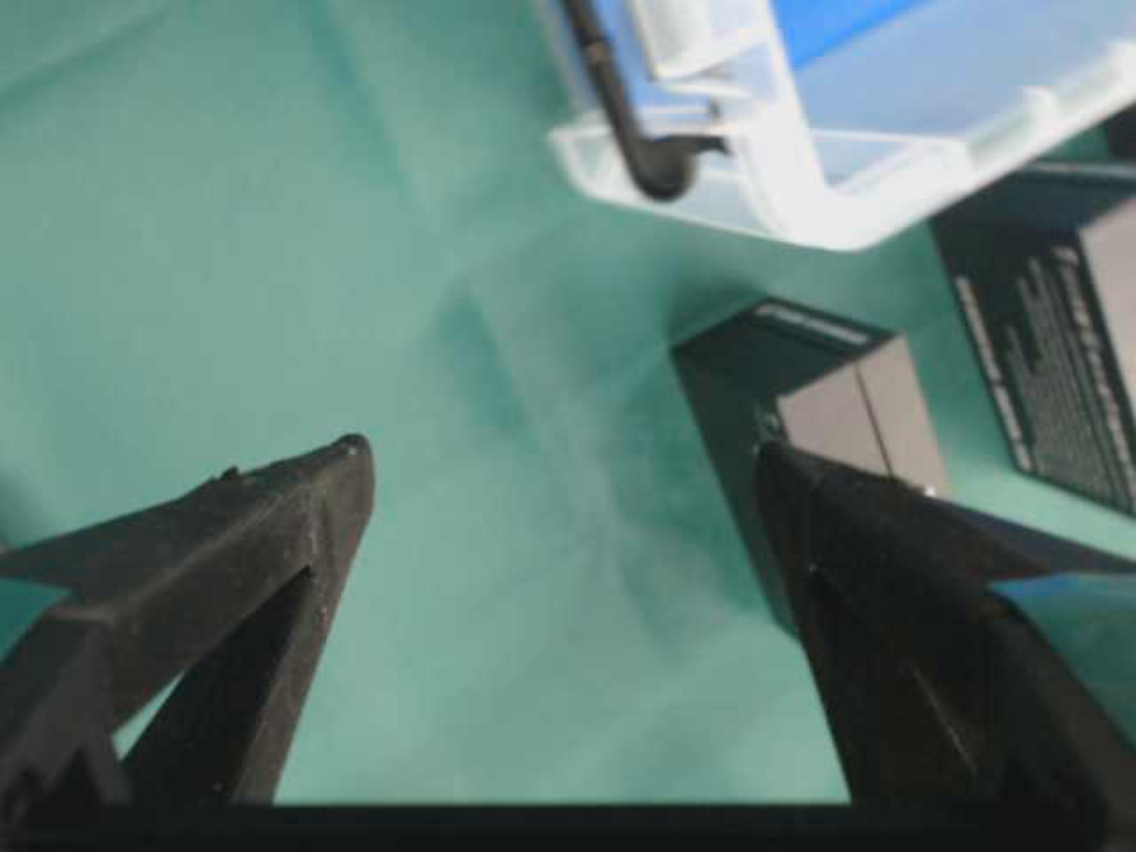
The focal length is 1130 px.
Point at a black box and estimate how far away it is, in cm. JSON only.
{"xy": [1039, 249], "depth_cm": 42.9}
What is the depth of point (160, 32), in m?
0.36
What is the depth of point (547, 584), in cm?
45.8
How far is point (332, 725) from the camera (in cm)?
44.1
